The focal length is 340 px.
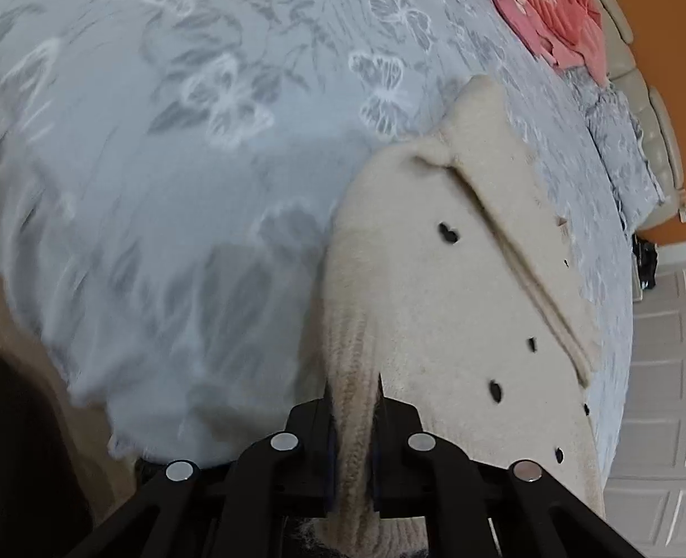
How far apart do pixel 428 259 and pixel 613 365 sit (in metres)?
1.007

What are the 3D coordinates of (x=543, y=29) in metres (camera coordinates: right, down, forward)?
(0.746, -0.957, 0.879)

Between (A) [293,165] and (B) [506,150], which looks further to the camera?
(B) [506,150]

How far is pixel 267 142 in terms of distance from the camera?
0.749 feet

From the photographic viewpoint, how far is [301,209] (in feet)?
0.782

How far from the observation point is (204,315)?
0.628ft

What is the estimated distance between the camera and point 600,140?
1099mm

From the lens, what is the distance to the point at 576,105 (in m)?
1.048

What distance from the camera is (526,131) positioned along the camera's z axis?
1.798ft

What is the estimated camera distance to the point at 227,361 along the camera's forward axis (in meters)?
0.199

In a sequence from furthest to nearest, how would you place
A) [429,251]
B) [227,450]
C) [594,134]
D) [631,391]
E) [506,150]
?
[631,391] → [594,134] → [506,150] → [429,251] → [227,450]

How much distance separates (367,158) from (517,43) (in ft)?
2.781

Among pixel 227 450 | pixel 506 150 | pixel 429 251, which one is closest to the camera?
pixel 227 450

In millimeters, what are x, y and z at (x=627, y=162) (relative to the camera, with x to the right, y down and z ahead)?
(1313, -553, 1124)

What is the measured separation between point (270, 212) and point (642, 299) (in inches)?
105.84

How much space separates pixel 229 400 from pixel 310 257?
11.0 cm

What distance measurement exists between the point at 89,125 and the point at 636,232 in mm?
2803

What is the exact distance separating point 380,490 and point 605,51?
1.867m

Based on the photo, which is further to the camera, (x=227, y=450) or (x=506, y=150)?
(x=506, y=150)

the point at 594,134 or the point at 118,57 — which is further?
the point at 594,134

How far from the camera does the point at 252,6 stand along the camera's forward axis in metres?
0.231

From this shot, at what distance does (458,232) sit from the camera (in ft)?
0.844

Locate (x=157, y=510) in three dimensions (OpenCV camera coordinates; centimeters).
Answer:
(-4.0, 4.8, 5.2)
